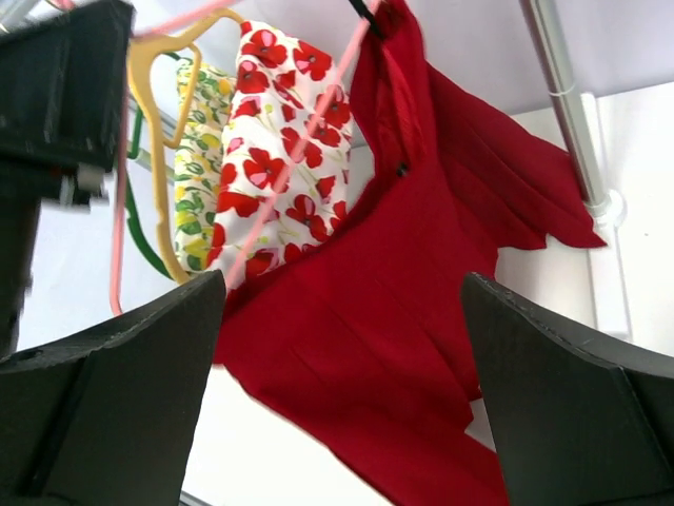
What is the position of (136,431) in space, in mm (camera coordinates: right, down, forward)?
(-46, 46, 95)

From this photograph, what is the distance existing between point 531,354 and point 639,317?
0.497m

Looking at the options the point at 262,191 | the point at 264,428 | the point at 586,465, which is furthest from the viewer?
the point at 264,428

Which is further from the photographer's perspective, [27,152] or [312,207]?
[312,207]

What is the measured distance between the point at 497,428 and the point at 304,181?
0.424 m

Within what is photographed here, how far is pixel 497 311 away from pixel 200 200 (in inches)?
17.15

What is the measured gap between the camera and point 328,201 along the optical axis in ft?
1.786

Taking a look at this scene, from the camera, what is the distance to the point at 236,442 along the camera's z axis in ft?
2.428

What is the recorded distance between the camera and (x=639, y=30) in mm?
496

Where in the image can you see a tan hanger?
[158,95]

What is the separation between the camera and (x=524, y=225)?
1.859ft

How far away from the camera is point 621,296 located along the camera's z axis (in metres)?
0.506

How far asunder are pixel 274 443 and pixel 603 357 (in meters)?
0.710

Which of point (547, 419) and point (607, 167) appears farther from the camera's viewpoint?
point (607, 167)

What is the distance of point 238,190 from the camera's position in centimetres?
45.7

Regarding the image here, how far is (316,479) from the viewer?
62.7 centimetres

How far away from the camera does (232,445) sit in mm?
741

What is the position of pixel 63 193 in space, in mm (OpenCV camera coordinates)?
(-123, -17, 191)
